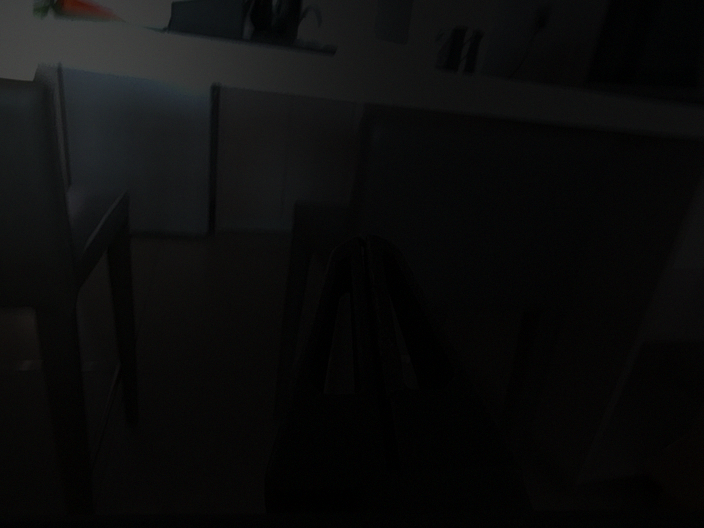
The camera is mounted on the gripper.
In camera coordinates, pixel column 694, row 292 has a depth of 1163 millimeters.
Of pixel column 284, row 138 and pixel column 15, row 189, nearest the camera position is pixel column 15, row 189.
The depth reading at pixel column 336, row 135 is 2476 millimeters.
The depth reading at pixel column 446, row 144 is 633 millimeters.
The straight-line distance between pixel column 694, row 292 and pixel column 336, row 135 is 1747 millimeters.
